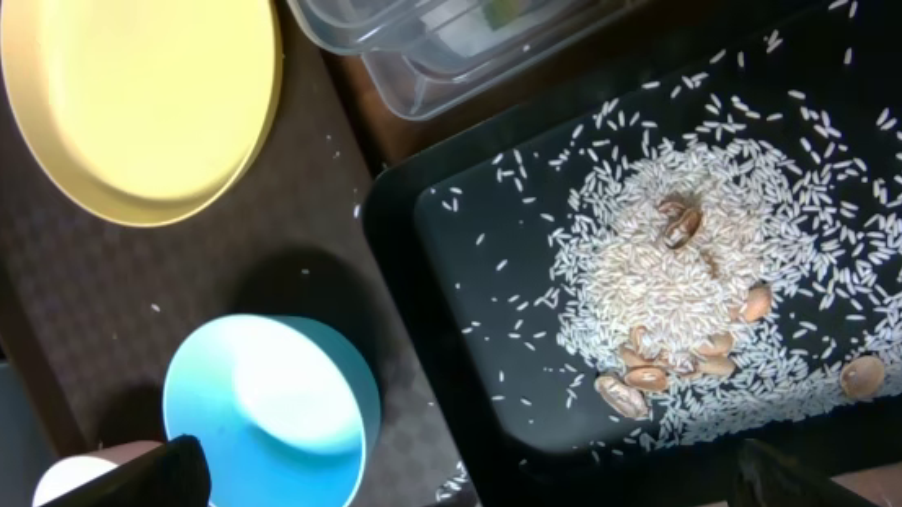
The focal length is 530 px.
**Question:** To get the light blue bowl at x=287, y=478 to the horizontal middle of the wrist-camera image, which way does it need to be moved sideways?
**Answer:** right

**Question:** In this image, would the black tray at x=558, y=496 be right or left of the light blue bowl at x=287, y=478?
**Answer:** right

